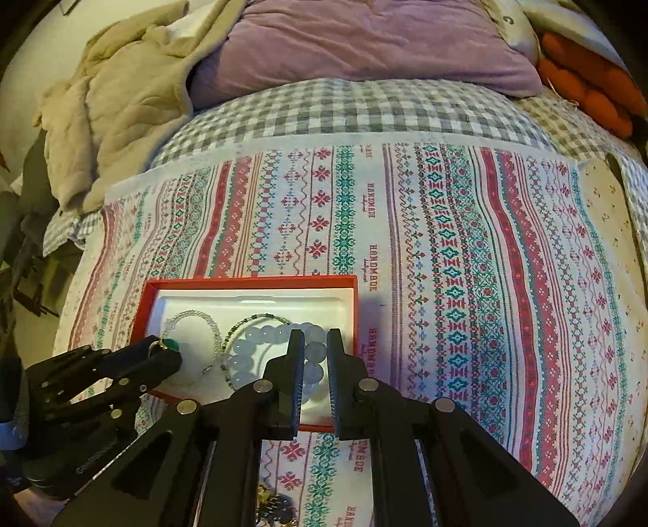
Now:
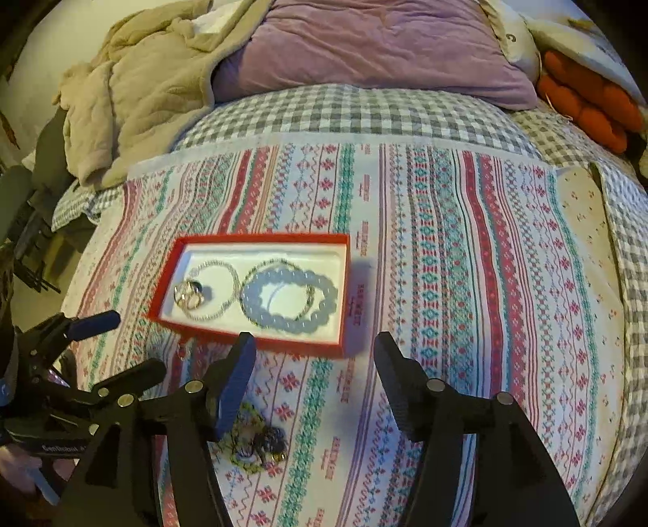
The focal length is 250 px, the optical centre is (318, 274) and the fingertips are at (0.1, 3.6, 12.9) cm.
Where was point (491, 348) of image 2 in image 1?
[525, 391]
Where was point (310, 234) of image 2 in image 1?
[304, 275]
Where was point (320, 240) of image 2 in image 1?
[317, 283]
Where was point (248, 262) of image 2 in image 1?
[230, 311]
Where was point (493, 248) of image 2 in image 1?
[525, 267]
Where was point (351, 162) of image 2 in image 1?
[350, 168]
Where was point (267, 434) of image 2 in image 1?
[272, 503]
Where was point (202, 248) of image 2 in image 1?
[176, 294]
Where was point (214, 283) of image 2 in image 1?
[192, 340]
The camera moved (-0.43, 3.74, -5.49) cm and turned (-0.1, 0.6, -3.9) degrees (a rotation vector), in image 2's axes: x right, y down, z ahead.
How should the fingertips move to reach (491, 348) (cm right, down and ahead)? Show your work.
Match in image 1: (525, 391)
Lens distortion: too large to triangulate
Estimated depth ≈ 19.3 cm
Right of the camera ≈ 16.9 cm
Down from the camera ≈ 7.2 cm
From the fingertips = (right, down, depth) − fingertips = (16.9, 7.2, 19.3) − (0.1, 3.6, 12.9) = (16.8, 3.6, 6.4) cm
If I closed now, would that point be between the fingertips? no
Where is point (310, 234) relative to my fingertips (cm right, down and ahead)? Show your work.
Match in image 1: (304, 275)
Lens distortion: small
Corrected for the turn = (304, 275) rotated by (0.1, -0.6, 3.9) degrees = (301, 274)
Parallax in y = 274 − 234 = 40 px
Pixels from centre = 274 − 274 = 0 px
Depth = (focal length × move down − pixels from centre × move ahead) / parallax = (250 × 3.74 − 0 × (-5.49)) / 40 = (935 − 0) / 40 = 935 / 40 = 23.4 cm
Right of the camera = (x − centre x) × depth / focal length = (310 − 318) × 23.4 / 250 = -0.7 cm
Down from the camera = (y − centre y) × depth / focal length = (234 − 274) × 23.4 / 250 = -3.7 cm
From the fingertips = (right, down, depth) − fingertips = (-0.7, -3.7, 23.4) − (0.1, 3.6, 12.9) = (-0.8, -7.3, 10.5) cm
If I closed now, would that point be between the fingertips? no
